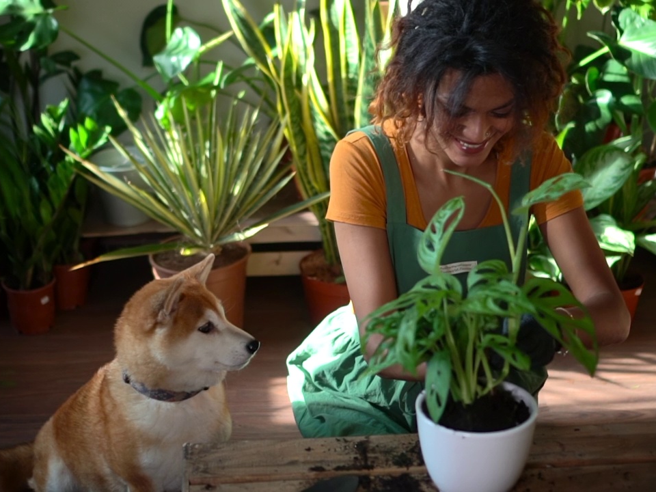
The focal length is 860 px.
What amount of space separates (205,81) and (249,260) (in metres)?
0.66

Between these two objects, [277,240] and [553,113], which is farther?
[277,240]

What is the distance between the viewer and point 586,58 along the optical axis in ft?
8.37

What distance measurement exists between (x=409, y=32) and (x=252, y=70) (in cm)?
174

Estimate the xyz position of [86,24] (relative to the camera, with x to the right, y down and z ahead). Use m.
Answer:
(-0.82, -0.75, 2.92)

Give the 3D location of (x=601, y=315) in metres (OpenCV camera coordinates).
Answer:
(0.42, 0.11, 1.32)

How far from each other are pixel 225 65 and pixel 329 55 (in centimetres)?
62

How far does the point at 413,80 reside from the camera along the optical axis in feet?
4.25

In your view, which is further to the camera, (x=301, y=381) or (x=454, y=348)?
(x=301, y=381)

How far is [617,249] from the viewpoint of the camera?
2427 millimetres

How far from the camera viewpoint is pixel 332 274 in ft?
8.85

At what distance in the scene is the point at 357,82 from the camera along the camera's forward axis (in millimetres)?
2474

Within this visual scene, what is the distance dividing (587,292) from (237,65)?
1.94 meters

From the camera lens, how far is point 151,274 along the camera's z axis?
10.3 ft

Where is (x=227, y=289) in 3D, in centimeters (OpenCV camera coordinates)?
(-30, 13, 257)

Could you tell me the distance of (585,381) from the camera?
244cm

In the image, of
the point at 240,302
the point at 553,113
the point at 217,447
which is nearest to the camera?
the point at 217,447

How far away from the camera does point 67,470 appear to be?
5.53 feet

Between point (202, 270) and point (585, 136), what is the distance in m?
1.36

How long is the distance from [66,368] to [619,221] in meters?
1.73

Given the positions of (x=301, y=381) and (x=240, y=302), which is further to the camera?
(x=240, y=302)

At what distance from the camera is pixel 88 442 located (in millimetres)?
1644

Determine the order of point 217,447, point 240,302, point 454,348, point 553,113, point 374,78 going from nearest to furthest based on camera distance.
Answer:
point 454,348
point 217,447
point 553,113
point 374,78
point 240,302
